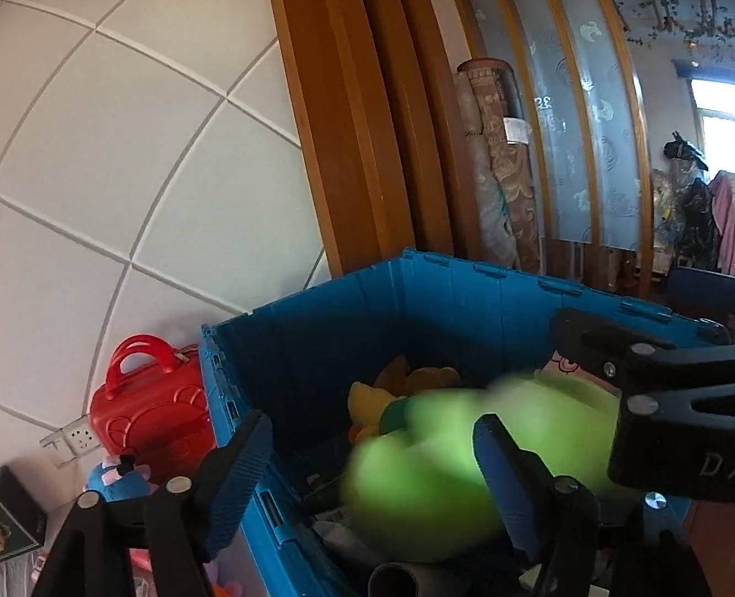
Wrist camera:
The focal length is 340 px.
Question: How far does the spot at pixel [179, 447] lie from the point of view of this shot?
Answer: Close to 0.513 meters.

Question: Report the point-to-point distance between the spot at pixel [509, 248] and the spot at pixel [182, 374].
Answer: I get 0.965 meters.

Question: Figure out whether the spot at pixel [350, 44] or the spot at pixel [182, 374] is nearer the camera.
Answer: The spot at pixel [182, 374] is closer to the camera.

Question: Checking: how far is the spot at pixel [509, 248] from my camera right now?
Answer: Roughly 1.014 meters from the viewpoint.

